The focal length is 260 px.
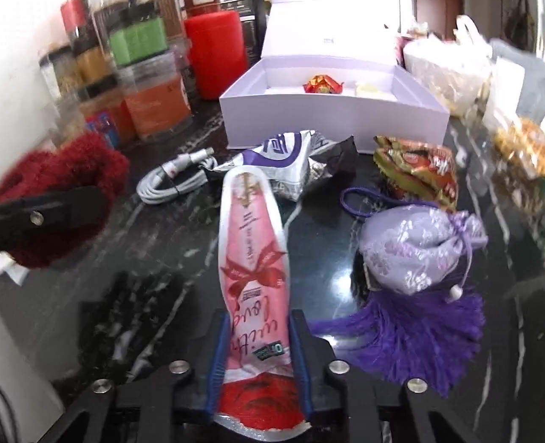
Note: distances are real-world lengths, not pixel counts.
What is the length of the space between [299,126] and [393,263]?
0.166m

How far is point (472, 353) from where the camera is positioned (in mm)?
101

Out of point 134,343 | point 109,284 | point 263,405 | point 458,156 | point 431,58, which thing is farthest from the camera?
point 431,58

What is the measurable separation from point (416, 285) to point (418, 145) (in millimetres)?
124

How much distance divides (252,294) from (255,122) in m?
0.179

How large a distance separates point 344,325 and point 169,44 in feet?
1.178

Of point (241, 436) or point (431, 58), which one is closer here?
point (241, 436)

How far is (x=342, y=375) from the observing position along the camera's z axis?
0.067m

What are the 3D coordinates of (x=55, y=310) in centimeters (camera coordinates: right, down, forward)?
(-16.8, 6.5, 14.2)

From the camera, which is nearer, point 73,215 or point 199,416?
point 199,416

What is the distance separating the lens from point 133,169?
10.54 inches

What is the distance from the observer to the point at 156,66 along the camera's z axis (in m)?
0.249

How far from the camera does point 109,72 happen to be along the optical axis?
29.0cm

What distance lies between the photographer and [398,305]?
0.126 metres

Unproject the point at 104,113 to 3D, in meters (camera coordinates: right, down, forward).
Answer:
(-0.207, -0.142, 0.261)

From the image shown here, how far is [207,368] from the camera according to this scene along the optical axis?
0.073 metres

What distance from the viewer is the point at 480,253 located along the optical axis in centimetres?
14.8

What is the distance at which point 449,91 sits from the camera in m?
0.286

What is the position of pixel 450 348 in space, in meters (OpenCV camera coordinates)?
(0.098, 0.065, 0.105)

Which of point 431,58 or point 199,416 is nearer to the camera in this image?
point 199,416

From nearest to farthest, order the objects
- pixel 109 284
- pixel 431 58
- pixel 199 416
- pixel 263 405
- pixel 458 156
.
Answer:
pixel 199 416 → pixel 263 405 → pixel 109 284 → pixel 458 156 → pixel 431 58

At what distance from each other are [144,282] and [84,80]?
377mm

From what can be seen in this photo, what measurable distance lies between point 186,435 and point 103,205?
0.119 m
